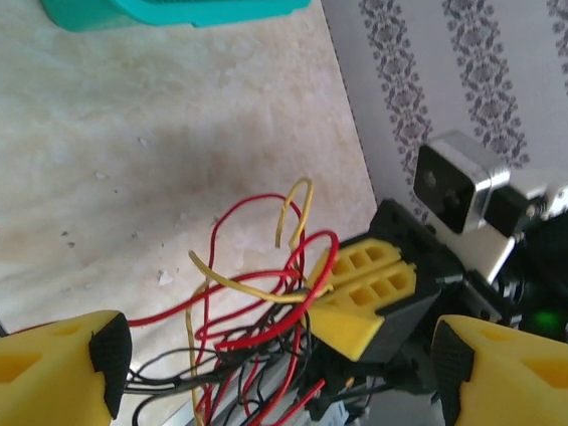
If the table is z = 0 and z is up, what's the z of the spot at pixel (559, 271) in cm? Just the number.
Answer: 26.5
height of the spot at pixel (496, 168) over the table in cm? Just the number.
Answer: 25.2
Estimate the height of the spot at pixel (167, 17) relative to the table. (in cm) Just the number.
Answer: 10.5
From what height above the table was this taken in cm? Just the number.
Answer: 27.7
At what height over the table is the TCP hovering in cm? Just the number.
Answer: 21.7
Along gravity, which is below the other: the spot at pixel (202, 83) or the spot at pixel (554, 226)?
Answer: spot at pixel (202, 83)
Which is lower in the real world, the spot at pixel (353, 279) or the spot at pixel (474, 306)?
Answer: spot at pixel (353, 279)
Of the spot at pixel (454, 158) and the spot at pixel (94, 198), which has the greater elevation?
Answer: spot at pixel (454, 158)
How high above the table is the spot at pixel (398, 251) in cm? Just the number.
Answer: 19.4
